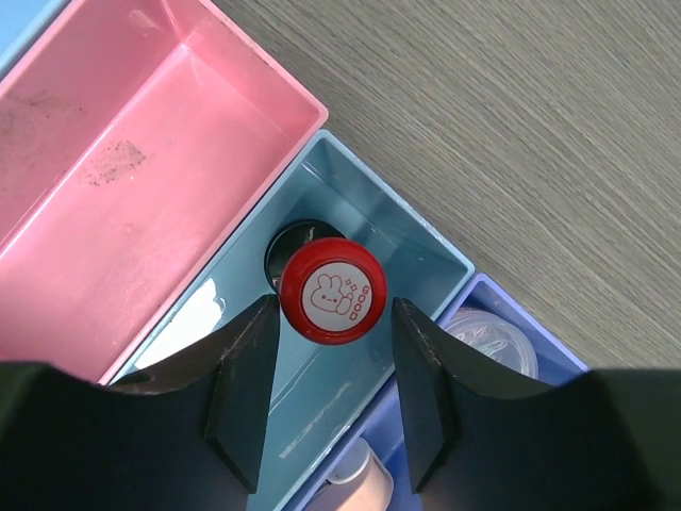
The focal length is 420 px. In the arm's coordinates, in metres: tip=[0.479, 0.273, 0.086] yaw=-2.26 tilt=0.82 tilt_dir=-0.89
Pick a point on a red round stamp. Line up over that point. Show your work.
Red round stamp: at (331, 291)
Going straight down, the gripper lands at: (334, 305)
Gap right in the image ≈ -0.004 m
Gap up in the image ≈ 0.008 m
Image right, in the arm's axes = (cos(yaw), sin(yaw)) = (cos(-2.26), sin(-2.26)) = (-0.636, -0.772)
Image up, in the arm's axes = (-sin(yaw), cos(yaw)) = (0.772, -0.636)
Move = gap right × image right + gap up × image up = -0.004 × (-0.636, -0.772) + 0.008 × (0.772, -0.636) = (0.009, -0.002) m
New position = tip + move = (0.479, 0.273) + (0.009, -0.002) = (0.488, 0.271) m
Length of the move = √(0.009² + (-0.002)²) = 0.009 m
Lined up to begin with (within 0.02 m)? 0.009 < 0.02, so yes
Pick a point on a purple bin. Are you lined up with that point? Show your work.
Purple bin: at (559, 367)
Going straight down, the gripper lands at: (334, 305)
Gap right in the image ≈ 0.097 m
Gap up in the image ≈ -0.030 m
Image right, in the arm's axes = (cos(yaw), sin(yaw)) = (cos(-2.26), sin(-2.26)) = (-0.636, -0.772)
Image up, in the arm's axes = (-sin(yaw), cos(yaw)) = (0.772, -0.636)
Move = gap right × image right + gap up × image up = 0.097 × (-0.636, -0.772) + (-0.030) × (0.772, -0.636) = (-0.085, -0.056) m
New position = tip + move = (0.479, 0.273) + (-0.085, -0.056) = (0.394, 0.217) m
Length of the move = √((-0.085)² + (-0.056)²) = 0.102 m
Lined up (within 0.02 m)? 0.102 ≥ 0.02, so no
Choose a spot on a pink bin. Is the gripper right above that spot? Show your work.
Pink bin: at (138, 160)
Going straight down, the gripper lands at: (334, 305)
Gap right in the image ≈ -0.079 m
Gap up in the image ≈ 0.057 m
Image right, in the arm's axes = (cos(yaw), sin(yaw)) = (cos(-2.26), sin(-2.26)) = (-0.636, -0.772)
Image up, in the arm's axes = (-sin(yaw), cos(yaw)) = (0.772, -0.636)
Move = gap right × image right + gap up × image up = -0.079 × (-0.636, -0.772) + 0.057 × (0.772, -0.636) = (0.094, 0.025) m
New position = tip + move = (0.479, 0.273) + (0.094, 0.025) = (0.573, 0.298) m
Length of the move = √(0.094² + 0.025²) = 0.097 m
Lined up (within 0.02 m)? 0.097 ≥ 0.02, so no
